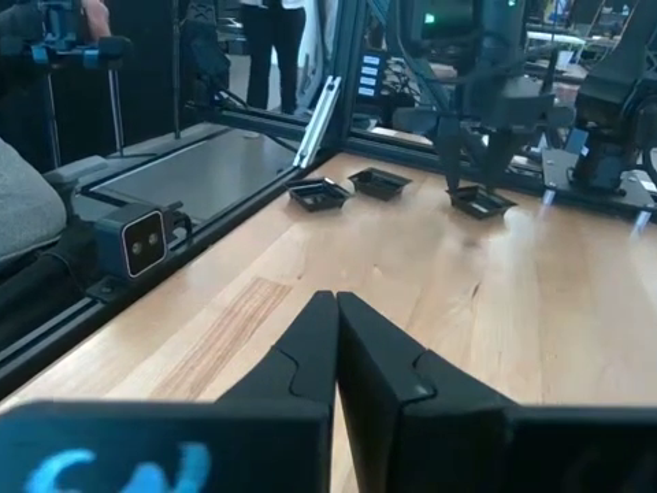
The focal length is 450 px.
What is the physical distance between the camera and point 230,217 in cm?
44.1

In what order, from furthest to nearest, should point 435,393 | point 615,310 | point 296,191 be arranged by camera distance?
1. point 296,191
2. point 615,310
3. point 435,393

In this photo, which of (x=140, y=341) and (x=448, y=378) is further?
(x=140, y=341)

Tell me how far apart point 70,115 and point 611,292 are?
100.45 inches

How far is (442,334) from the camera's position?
0.332 metres

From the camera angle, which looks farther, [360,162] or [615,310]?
[360,162]

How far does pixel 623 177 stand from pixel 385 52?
356mm

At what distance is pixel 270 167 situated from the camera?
26.26 inches

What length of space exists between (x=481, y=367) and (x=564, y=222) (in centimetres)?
32.0

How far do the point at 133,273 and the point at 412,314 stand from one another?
0.212 m

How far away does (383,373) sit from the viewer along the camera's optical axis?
6.9 centimetres

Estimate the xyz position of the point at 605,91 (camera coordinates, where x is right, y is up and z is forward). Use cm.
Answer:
(32.8, 18.4, 55.1)

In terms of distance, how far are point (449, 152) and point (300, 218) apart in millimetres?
182

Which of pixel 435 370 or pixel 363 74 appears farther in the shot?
pixel 363 74

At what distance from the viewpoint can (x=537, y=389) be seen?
297mm

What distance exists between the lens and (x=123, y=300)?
1.014 feet

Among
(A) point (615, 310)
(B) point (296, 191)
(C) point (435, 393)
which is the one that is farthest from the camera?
(B) point (296, 191)

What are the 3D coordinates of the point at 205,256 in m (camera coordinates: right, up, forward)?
(-0.108, -0.009, 0.383)

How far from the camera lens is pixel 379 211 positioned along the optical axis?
508 millimetres

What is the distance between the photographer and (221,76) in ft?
2.332

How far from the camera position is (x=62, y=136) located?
2.231m

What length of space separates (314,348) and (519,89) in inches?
18.13

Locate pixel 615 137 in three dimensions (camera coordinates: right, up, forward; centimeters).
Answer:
(34.4, 13.1, 56.1)
